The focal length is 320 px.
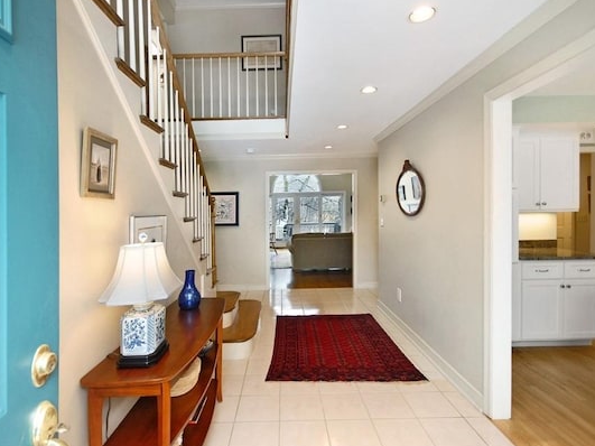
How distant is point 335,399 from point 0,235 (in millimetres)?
2387

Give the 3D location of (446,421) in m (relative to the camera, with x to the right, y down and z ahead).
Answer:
(0.96, 1.29, 2.14)

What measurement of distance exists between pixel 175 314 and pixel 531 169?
3.55 meters

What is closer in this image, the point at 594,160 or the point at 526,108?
the point at 526,108

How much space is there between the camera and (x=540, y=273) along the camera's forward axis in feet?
10.3

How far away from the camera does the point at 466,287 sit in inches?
94.9

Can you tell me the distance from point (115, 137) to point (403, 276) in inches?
123

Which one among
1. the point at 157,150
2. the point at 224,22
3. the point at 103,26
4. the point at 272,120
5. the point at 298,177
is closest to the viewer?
the point at 103,26

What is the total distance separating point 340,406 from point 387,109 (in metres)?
2.63

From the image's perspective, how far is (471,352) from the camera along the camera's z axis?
7.76 ft

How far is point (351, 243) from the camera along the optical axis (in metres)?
7.19

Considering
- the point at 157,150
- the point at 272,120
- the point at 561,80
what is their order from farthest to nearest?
the point at 272,120 → the point at 561,80 → the point at 157,150

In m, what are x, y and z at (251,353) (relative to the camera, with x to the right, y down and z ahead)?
(-0.46, 1.27, 3.07)

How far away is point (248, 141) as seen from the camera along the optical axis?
427 centimetres

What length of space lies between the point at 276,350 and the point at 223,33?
481cm

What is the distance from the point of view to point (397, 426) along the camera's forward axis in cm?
209

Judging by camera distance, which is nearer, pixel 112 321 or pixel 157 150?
pixel 112 321

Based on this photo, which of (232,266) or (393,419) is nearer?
(393,419)

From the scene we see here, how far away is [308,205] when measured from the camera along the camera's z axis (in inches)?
462

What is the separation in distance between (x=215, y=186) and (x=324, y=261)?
3.13 metres

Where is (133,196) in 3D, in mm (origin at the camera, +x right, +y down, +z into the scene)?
(-922, -148, 1723)

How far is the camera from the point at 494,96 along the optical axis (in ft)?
6.84

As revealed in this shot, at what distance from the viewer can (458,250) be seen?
2.51 metres
